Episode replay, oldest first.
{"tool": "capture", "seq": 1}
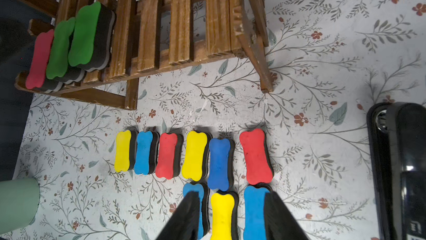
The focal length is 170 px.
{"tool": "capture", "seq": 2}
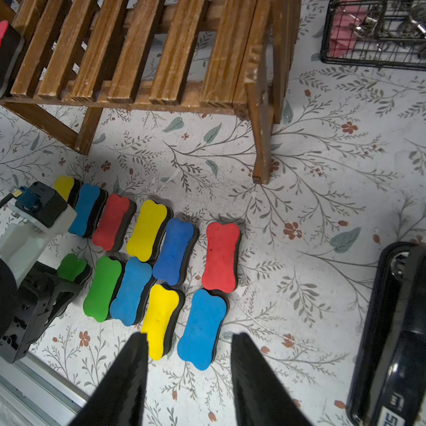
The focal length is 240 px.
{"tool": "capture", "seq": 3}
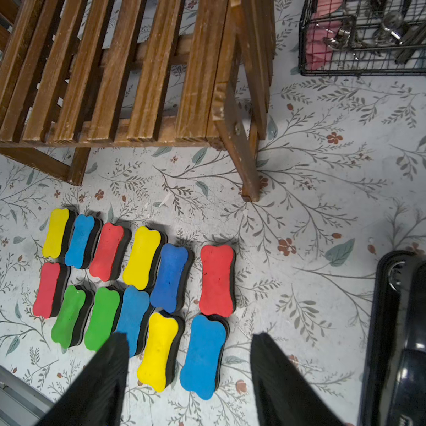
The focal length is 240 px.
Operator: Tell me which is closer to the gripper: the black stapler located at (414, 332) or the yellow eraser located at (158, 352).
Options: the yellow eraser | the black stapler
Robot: the black stapler
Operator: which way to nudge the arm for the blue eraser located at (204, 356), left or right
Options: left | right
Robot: right
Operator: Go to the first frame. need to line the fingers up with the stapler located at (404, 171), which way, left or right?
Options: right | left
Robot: right
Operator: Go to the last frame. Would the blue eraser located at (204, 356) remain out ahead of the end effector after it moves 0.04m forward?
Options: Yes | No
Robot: Yes
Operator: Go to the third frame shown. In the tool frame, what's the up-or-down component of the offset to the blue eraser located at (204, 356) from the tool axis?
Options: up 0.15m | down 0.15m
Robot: down 0.15m
